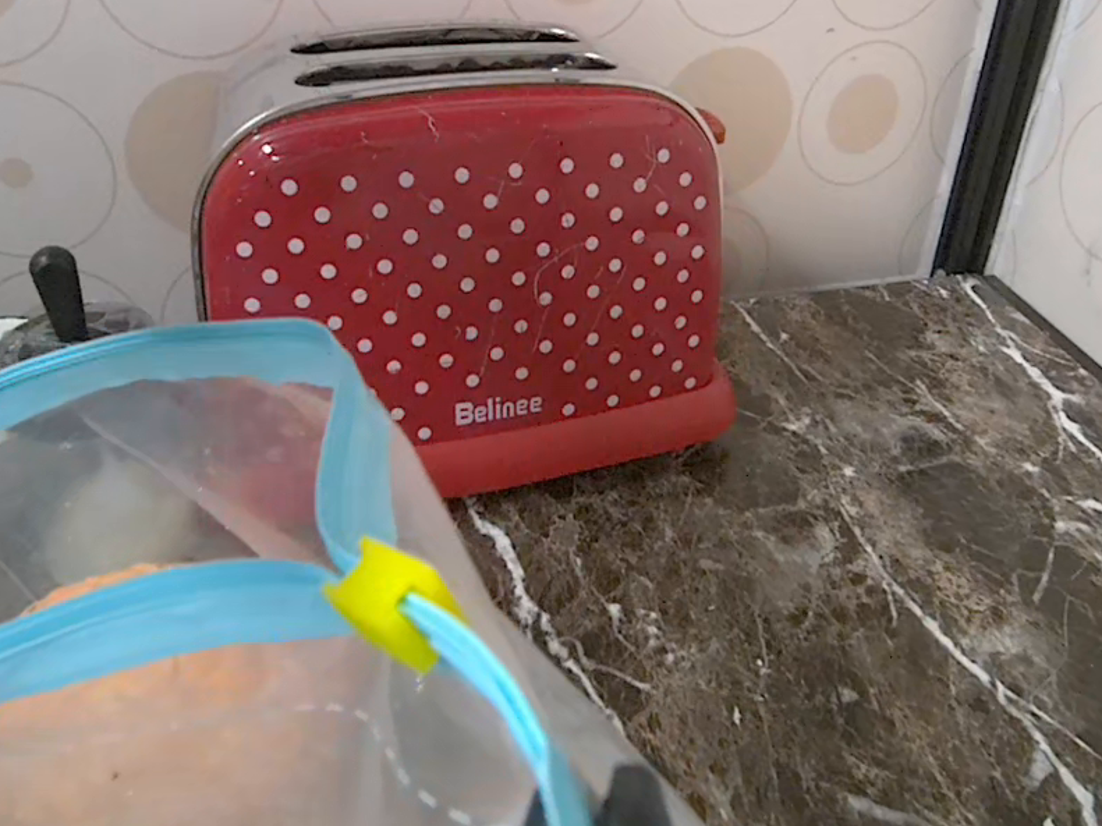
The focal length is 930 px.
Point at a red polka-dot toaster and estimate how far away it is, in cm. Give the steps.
Pixel: (463, 195)
Opposite edges: (195, 279), (720, 242)
Size in the image = sqrt((720 - 195)**2 + (279 - 242)**2) = 526 px
Real size ~ 24.1 cm
Depth = focal length * real size / size in the image = 930 * 24.1 / 526 = 42.6 cm
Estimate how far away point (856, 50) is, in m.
0.663
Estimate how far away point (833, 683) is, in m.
0.401
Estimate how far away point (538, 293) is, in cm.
43.6
